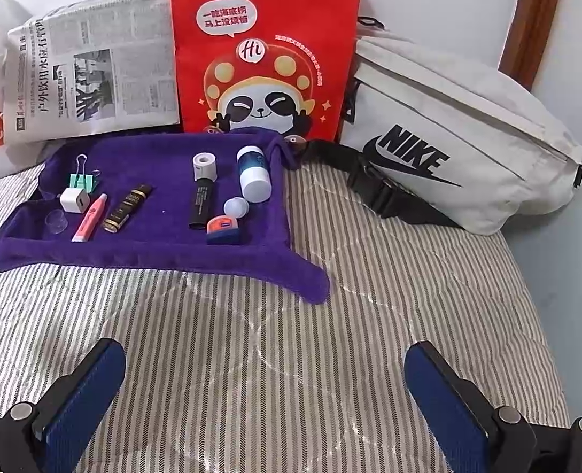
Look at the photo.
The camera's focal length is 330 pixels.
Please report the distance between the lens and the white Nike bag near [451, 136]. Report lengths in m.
0.348 m.
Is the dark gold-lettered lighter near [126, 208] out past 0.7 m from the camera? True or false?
False.
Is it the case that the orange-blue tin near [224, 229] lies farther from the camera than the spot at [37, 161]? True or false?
False.
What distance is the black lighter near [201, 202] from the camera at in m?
0.370 m.
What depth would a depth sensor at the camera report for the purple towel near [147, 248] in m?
0.295 m.
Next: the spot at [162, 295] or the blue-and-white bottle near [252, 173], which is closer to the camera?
The spot at [162, 295].
